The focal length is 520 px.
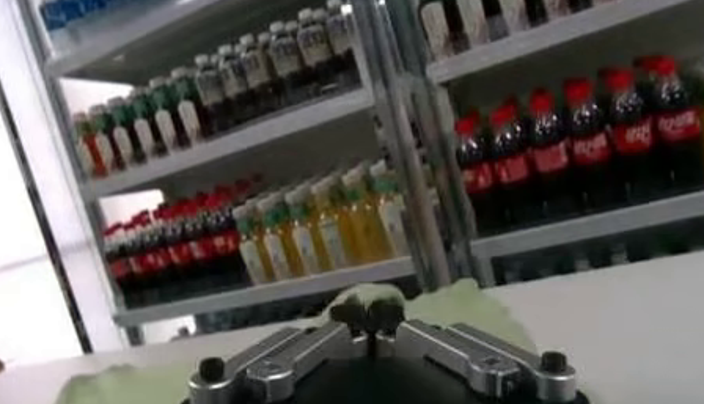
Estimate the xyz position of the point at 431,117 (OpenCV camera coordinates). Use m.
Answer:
(0.159, -0.169, 1.040)

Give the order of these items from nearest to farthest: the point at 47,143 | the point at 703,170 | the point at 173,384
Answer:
the point at 173,384 → the point at 703,170 → the point at 47,143

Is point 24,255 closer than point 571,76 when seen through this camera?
No

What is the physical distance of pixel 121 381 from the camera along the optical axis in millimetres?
604

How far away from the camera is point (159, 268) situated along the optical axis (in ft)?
4.423

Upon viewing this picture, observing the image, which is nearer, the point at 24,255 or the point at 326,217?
the point at 326,217

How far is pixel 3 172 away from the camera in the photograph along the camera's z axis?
2.462 metres

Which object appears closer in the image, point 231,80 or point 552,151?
point 552,151

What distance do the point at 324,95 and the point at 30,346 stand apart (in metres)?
2.368

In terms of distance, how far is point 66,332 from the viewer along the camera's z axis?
99.27 inches

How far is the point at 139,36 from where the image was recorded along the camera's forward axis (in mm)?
1316

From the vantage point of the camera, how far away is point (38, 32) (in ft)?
7.196

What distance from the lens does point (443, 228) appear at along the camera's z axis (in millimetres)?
1012

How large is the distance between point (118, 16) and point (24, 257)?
1719mm

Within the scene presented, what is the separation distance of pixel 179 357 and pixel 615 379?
506mm

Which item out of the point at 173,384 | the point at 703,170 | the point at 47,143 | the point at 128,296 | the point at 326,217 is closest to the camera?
the point at 173,384

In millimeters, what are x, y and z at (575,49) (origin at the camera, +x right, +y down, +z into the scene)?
(516, -351, 1192)

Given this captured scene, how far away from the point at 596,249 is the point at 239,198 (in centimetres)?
85.1

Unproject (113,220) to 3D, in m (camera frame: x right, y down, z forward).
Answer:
(-1.032, 0.081, 2.255)

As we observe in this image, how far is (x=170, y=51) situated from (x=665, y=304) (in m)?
1.457

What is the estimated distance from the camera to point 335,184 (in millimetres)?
1182

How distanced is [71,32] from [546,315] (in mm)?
1449

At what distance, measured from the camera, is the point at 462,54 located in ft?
3.232
